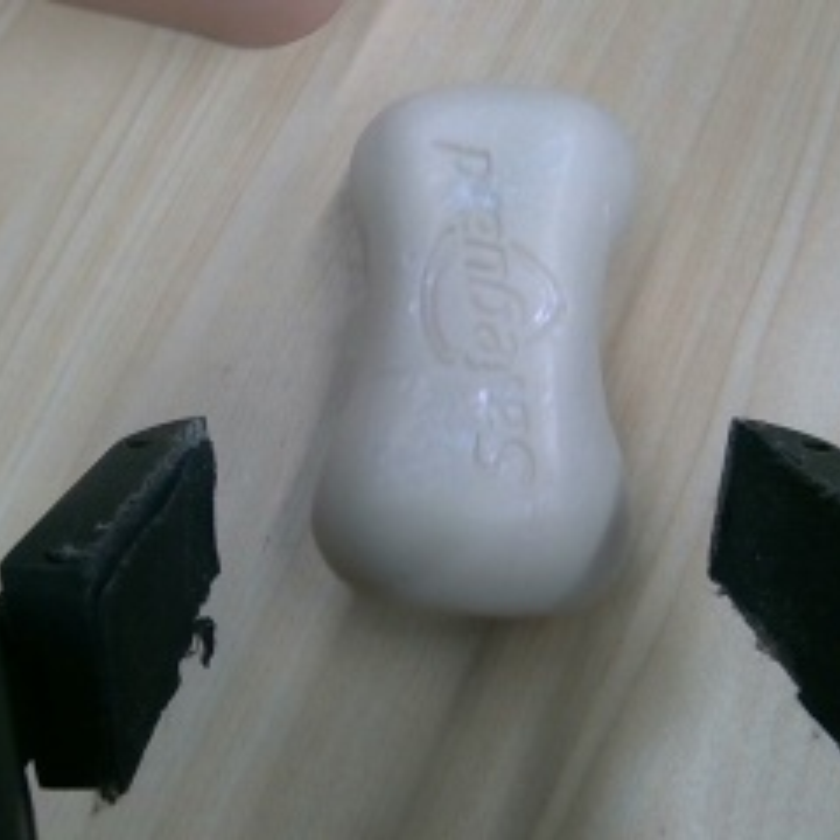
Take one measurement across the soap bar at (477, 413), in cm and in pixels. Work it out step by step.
True span: about 8.7 cm
Edge pixels: (456, 611), (512, 89)
Span in the image = sqrt((512 - 456)^2 + (611 - 89)^2) = 525 px
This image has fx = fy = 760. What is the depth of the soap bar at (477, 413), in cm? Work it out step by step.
Distance = focal length * true span / span in the image = 760 * 8.7 / 525 = 12.6 cm
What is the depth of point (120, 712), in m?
0.070
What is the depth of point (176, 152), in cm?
16.6
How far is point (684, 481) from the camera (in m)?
0.139
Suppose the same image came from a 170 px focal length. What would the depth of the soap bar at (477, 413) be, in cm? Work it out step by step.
Distance = focal length * true span / span in the image = 170 * 8.7 / 525 = 2.8 cm
